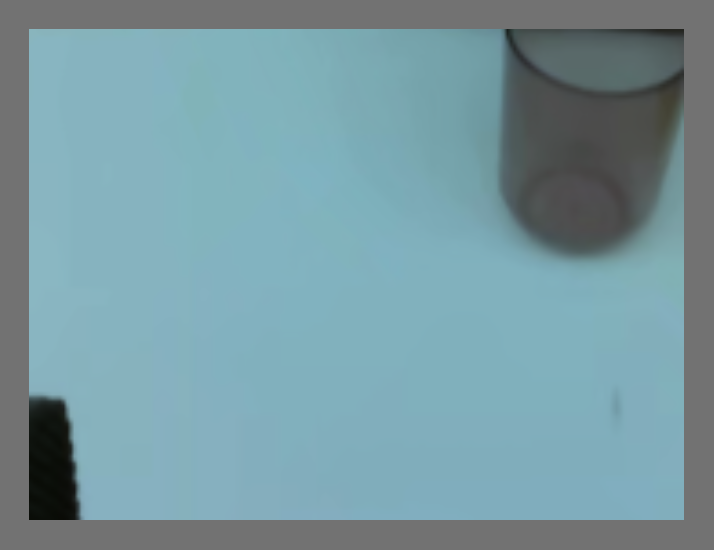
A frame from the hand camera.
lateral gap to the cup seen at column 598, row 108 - Right 6 cm
